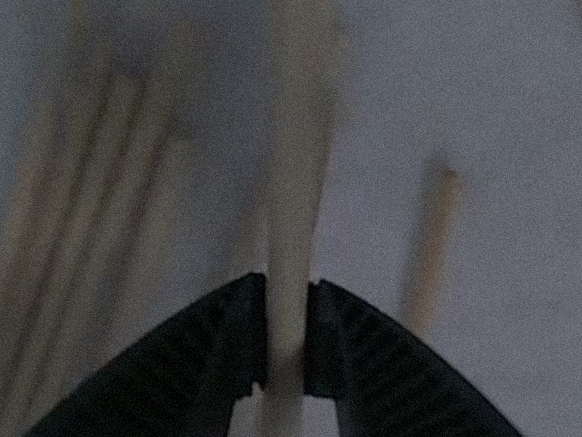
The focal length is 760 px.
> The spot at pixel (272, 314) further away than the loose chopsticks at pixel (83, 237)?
no
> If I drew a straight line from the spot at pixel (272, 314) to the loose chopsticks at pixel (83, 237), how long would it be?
2.2in
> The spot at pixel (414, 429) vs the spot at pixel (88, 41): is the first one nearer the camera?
yes
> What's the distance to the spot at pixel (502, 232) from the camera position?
6.3in
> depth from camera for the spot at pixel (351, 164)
6.4in
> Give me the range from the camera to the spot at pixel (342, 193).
6.4in
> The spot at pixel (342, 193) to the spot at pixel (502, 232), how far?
1.4in
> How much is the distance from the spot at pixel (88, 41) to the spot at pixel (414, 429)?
4.3in
